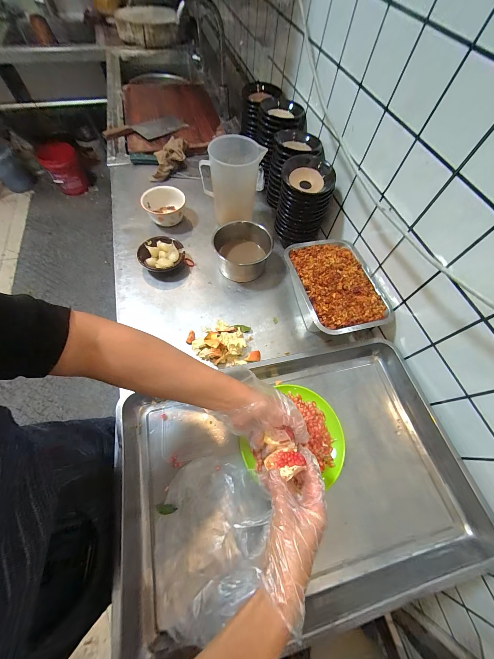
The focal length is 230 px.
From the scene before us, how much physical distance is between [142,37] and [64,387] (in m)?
1.89

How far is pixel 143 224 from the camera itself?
729 mm

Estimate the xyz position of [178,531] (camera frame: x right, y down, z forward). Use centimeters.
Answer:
(-11.3, 33.2, 38.6)

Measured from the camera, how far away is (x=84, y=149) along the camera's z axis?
6.309 feet

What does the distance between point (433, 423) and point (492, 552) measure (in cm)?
19.2

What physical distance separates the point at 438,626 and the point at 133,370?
96.3 cm

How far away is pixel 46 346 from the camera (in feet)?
0.81

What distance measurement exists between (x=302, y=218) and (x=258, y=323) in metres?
0.29

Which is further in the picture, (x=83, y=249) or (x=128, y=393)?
(x=83, y=249)

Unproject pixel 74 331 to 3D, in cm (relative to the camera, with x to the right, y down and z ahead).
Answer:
(-18.1, 0.2, 24.6)

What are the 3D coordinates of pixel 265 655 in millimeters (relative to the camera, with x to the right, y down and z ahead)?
(17, 296, 214)

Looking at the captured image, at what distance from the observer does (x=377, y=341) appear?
522 mm

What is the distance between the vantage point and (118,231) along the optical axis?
0.71m

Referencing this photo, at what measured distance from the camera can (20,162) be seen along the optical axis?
5.670 feet

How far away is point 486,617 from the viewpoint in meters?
0.46

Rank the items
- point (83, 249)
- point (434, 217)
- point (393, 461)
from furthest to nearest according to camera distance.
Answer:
point (83, 249)
point (393, 461)
point (434, 217)

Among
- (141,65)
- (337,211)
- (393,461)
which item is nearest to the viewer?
(393,461)

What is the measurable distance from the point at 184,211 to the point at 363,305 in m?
0.59

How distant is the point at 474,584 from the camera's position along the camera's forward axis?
47.7 centimetres

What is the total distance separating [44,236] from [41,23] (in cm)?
111.2

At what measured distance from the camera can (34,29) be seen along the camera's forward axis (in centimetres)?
126.9

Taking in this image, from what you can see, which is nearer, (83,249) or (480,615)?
(480,615)

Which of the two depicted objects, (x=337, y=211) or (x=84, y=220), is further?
(x=84, y=220)
